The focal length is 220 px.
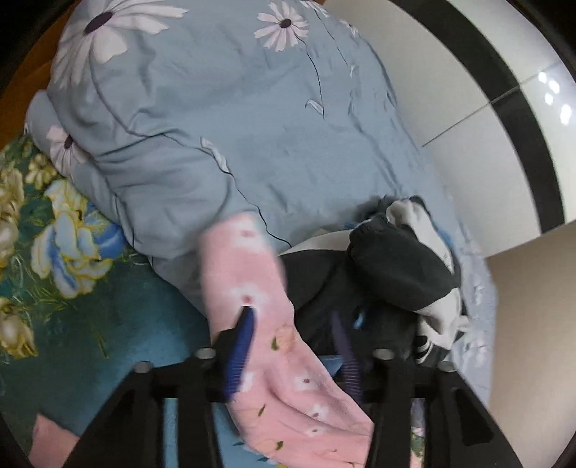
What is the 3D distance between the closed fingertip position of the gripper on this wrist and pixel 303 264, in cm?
11.4

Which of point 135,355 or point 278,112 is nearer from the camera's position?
point 135,355

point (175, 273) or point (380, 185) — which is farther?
point (380, 185)

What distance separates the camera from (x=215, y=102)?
28.9 cm

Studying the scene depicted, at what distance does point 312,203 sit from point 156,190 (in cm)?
25.9

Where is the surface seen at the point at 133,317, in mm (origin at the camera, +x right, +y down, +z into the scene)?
(-197, 84, 218)

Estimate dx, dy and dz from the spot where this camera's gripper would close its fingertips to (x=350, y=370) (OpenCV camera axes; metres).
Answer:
(0.024, 0.012, -0.055)

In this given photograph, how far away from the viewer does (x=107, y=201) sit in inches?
7.96

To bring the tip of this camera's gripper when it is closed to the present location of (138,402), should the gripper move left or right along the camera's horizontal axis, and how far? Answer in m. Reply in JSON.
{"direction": "left", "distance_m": 0.047}

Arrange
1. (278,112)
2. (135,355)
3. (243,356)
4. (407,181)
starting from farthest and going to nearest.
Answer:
(407,181) > (278,112) > (135,355) > (243,356)

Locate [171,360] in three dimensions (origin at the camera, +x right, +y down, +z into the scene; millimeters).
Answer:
(-150, 139, 226)

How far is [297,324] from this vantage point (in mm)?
231

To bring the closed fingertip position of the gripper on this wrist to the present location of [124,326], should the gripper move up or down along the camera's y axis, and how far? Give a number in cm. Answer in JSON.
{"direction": "down", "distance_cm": 6.1}

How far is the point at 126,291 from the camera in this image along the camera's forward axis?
8.75 inches

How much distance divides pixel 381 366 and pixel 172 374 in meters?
0.077

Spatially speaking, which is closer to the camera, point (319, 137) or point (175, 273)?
point (175, 273)

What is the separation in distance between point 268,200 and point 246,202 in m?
0.080

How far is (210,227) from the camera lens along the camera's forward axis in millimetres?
227

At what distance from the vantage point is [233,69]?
0.911 feet

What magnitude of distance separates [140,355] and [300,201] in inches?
13.26

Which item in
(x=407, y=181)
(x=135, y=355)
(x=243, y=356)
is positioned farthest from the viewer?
(x=407, y=181)

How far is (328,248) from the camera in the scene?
10.12 inches

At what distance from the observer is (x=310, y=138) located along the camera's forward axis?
444 millimetres

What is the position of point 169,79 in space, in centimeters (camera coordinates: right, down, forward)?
(-15.9, -22.6, 19.3)

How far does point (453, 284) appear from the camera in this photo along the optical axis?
0.245 metres

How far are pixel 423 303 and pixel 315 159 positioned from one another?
34.4 centimetres

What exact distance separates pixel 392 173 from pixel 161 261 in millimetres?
643
